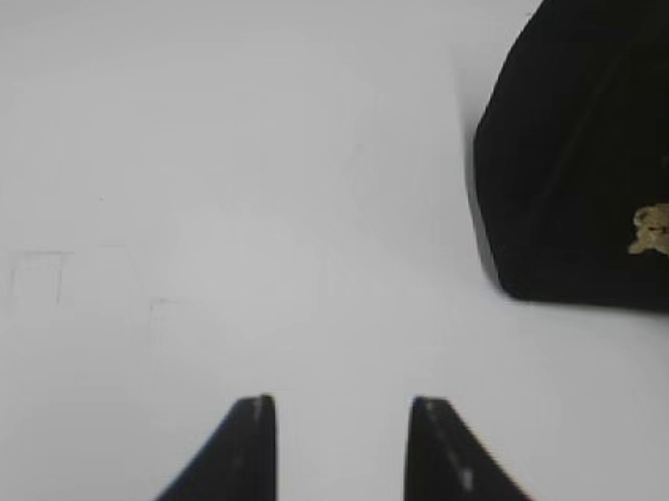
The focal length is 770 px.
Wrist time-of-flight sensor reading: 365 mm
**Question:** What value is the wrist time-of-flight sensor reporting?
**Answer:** The wrist time-of-flight sensor is reporting 365 mm.

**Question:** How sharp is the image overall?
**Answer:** Somewhat soft and blurry

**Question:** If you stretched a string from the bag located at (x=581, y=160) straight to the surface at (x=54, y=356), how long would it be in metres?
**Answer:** Approximately 0.266m

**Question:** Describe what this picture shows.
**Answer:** Two dark gripper fingers reach in from the bottom edge over a plain pale surface with faint marks, and a black item with a gold-coloured detail is partly visible at the right.

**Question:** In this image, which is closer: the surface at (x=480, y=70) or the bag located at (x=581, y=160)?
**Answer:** The bag located at (x=581, y=160)

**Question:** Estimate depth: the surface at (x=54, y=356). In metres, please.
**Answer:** Approximately 0.363m

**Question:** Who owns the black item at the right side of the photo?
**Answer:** The photo doesn't show who owns it, so I can't tell.

